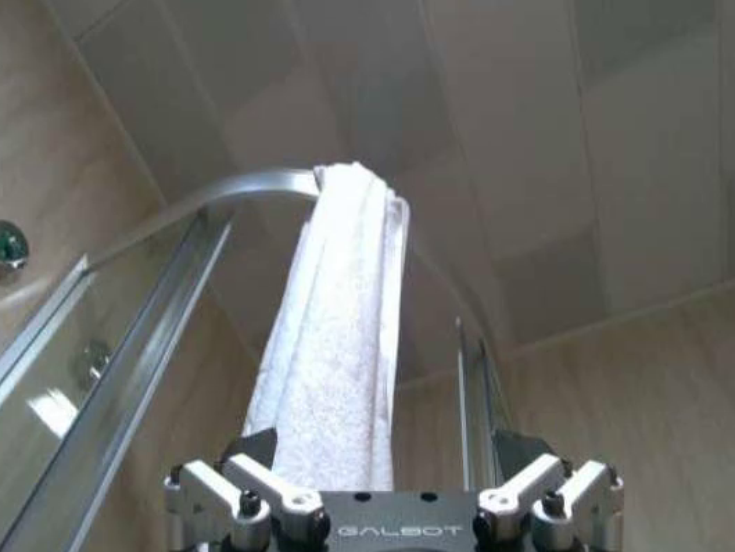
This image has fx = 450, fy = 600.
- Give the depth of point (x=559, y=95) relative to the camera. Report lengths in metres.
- Somewhere near 1.127 meters.
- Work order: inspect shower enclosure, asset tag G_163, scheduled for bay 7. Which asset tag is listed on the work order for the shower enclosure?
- The asset tag listed is G_163.
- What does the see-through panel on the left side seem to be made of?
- Clear glass
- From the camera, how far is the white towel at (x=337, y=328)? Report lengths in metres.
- The depth is 0.517 meters.
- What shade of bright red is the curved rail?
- It isn't red; it's silver.
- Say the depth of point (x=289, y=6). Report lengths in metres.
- About 1.102 meters.
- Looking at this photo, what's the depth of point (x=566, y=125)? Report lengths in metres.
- It's roughly 1.159 meters from the lens.
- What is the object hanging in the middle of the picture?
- It is a white towel.
